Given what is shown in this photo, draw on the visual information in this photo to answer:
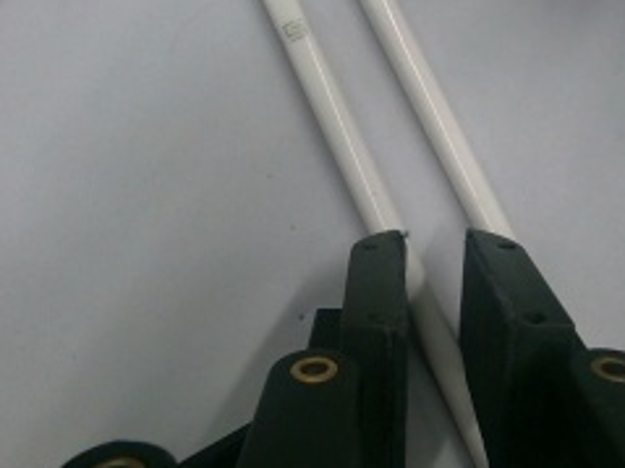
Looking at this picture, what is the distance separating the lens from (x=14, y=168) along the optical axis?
124 millimetres

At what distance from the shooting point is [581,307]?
0.109 metres

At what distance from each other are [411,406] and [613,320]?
45 millimetres

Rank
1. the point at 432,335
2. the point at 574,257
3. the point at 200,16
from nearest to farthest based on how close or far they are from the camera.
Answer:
the point at 432,335 → the point at 574,257 → the point at 200,16

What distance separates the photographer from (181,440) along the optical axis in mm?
103

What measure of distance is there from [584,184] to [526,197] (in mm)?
14

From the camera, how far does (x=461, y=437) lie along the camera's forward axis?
10.2 centimetres

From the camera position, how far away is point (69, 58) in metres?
0.134

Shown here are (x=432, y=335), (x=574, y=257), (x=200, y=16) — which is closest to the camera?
(x=432, y=335)

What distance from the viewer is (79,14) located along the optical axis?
0.453 ft

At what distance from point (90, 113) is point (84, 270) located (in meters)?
0.035

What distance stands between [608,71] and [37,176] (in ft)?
0.423

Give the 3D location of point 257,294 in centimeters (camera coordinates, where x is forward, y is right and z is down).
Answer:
(11.3, -1.0, 1.2)

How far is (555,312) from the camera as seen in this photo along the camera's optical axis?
0.070 metres

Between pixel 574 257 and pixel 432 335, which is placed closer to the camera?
pixel 432 335

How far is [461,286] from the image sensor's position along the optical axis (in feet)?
0.317

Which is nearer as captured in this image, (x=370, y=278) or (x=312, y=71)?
(x=370, y=278)

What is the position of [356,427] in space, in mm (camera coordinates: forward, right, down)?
(61, 5, 21)

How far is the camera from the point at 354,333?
0.072m

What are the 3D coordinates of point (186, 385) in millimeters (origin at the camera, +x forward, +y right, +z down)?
(107, -23, 28)

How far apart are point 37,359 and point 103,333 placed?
0.039 ft

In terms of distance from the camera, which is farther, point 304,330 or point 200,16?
point 200,16

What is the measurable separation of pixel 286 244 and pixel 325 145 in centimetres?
2.4
